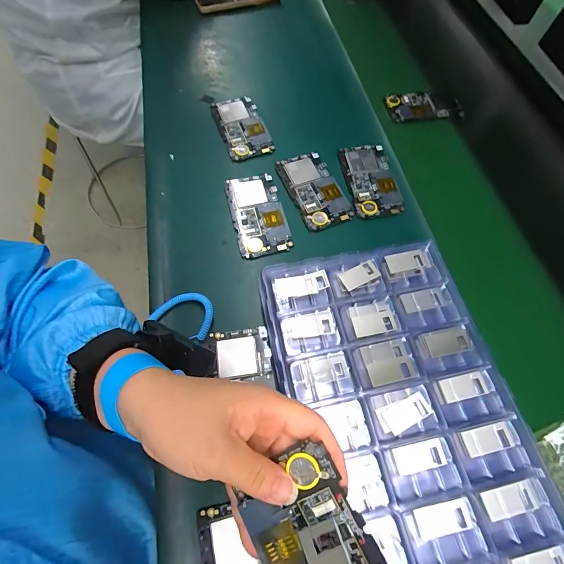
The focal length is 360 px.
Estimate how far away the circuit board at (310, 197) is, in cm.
48.6
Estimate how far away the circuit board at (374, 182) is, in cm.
49.8
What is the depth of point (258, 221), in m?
0.462
